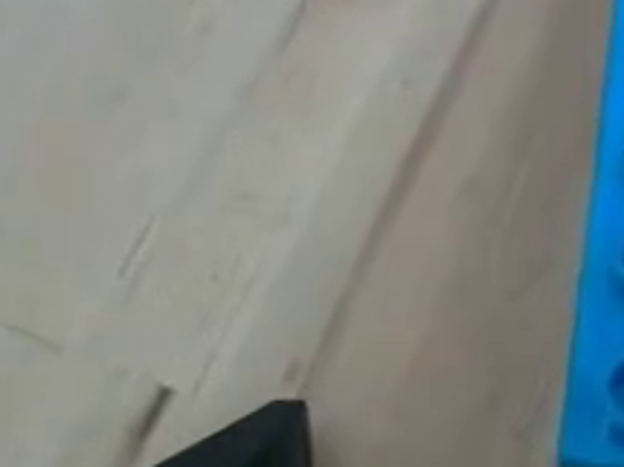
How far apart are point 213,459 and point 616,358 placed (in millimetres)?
45

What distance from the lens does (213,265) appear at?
0.420 ft

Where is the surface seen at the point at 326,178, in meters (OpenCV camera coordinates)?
(0.003, -0.007, 0.131)

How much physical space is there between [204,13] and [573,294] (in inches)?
2.80

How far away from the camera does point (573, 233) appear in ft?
0.39

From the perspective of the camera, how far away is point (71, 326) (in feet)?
0.42

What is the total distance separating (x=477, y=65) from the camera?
13.5cm

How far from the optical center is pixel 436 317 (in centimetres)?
11.8

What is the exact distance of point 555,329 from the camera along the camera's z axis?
0.375ft

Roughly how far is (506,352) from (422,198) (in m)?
0.03

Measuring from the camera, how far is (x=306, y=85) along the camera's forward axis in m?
0.14

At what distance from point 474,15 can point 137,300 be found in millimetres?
63

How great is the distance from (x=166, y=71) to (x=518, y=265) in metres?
0.06

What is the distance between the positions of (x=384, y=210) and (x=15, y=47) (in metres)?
0.06

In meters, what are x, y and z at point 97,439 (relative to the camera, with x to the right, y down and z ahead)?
(-0.025, 0.025, 0.120)

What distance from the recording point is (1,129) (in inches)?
5.72

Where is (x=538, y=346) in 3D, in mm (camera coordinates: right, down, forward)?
(28, 14, 114)

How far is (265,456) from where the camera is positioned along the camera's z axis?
0.300 feet
